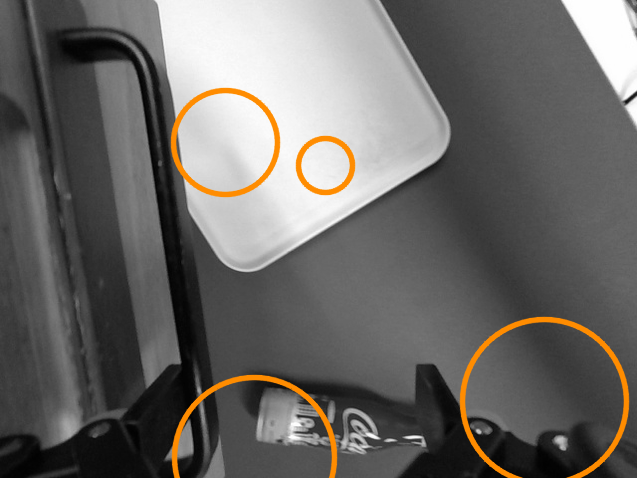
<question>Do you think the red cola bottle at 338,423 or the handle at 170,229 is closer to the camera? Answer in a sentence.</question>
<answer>Between the red cola bottle at 338,423 and the handle at 170,229, the one closer to the camera is the handle.</answer>
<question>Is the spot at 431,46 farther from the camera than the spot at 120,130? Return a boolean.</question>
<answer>True</answer>
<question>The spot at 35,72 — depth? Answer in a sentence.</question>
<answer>The camera's distance to the spot at 35,72 comes out to 0.123 metres.</answer>
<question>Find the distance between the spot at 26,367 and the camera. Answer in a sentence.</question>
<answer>Seen from the camera, the spot at 26,367 lies at a depth of 0.124 metres.</answer>
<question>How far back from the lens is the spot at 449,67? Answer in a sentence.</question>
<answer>Judging by eye, the spot at 449,67 is 0.385 metres from the camera.</answer>
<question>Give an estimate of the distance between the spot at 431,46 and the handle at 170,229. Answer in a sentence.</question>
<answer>From the spot at 431,46 to the handle at 170,229 it is 0.357 metres.</answer>
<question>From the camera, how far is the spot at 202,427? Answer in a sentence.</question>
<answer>The distance between the lens and the spot at 202,427 is 0.134 metres.</answer>
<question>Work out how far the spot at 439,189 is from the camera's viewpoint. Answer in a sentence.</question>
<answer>In camera coordinates, the spot at 439,189 has a depth of 0.400 metres.</answer>
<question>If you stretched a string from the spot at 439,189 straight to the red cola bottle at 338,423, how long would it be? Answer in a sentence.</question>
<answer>From the spot at 439,189 to the red cola bottle at 338,423 it is 0.259 metres.</answer>
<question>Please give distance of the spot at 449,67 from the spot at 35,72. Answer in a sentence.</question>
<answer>Between the spot at 449,67 and the spot at 35,72, the distance is 0.363 metres.</answer>
